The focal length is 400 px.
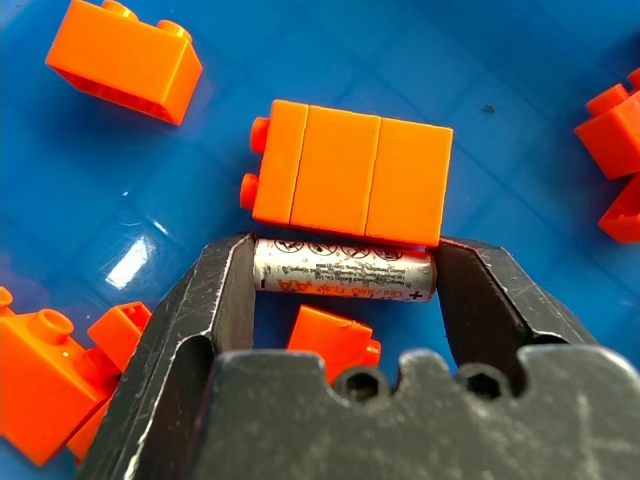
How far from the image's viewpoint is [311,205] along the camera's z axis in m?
0.10

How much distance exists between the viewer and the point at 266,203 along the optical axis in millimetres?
95

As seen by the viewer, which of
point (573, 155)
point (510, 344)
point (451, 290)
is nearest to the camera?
point (510, 344)

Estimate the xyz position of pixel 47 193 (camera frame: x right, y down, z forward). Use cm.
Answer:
(-7.9, -1.4, 11.5)

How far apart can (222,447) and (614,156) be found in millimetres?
133

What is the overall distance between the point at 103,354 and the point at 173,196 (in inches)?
1.86

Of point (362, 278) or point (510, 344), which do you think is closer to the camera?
point (510, 344)

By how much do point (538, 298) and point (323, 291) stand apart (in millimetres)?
49

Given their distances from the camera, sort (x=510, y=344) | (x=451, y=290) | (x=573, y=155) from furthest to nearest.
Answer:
1. (x=573, y=155)
2. (x=451, y=290)
3. (x=510, y=344)

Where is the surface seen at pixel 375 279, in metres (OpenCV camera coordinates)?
(0.015, 0.010, 0.097)

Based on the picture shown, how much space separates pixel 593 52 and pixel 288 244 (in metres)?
0.12

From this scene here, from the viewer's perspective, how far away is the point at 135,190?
11.7 cm

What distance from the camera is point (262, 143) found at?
0.334 feet

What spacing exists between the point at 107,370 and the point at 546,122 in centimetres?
14.8

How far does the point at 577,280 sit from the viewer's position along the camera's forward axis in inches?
4.73

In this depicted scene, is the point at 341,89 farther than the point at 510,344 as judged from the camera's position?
Yes

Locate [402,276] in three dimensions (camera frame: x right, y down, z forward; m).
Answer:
(0.022, 0.009, 0.097)

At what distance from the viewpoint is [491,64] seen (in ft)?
0.42

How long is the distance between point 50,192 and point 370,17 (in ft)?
0.37

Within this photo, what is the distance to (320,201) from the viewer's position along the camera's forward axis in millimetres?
95

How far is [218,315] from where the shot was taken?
0.219 ft

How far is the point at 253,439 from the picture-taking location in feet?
0.16
